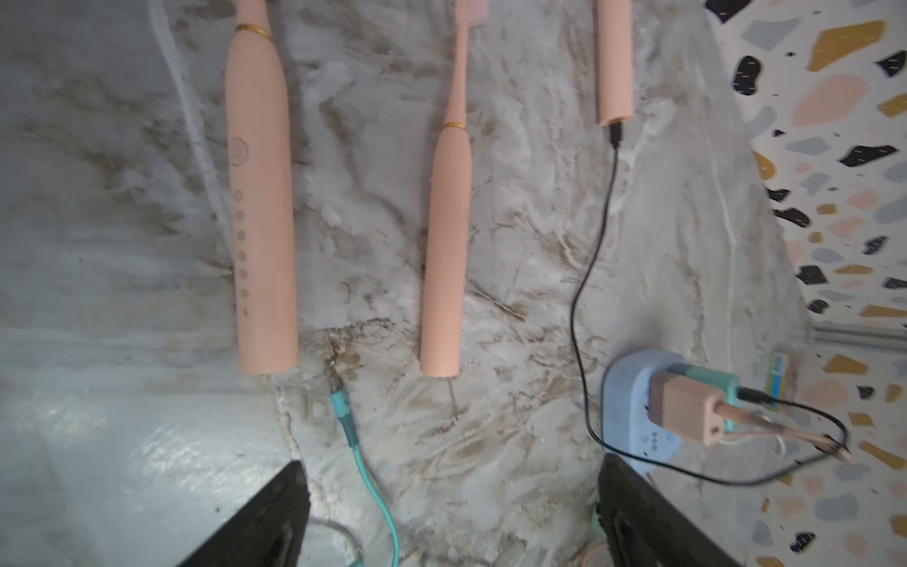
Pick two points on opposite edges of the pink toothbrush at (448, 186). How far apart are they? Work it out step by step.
True size ~ 2.4 cm
Edge pixels: (431, 185), (471, 188)
Size in the image = sqrt((471 - 431)**2 + (188 - 185)**2) = 40 px
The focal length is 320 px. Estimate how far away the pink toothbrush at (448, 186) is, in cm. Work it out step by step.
Distance = focal length * true size / size in the image = 320 * 2.4 / 40 = 19.2 cm
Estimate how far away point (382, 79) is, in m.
0.176
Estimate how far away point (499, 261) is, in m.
0.226
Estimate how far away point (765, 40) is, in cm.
35.8
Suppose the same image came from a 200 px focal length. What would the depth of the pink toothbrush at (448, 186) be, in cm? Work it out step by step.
Distance = focal length * true size / size in the image = 200 * 2.4 / 40 = 12.0 cm
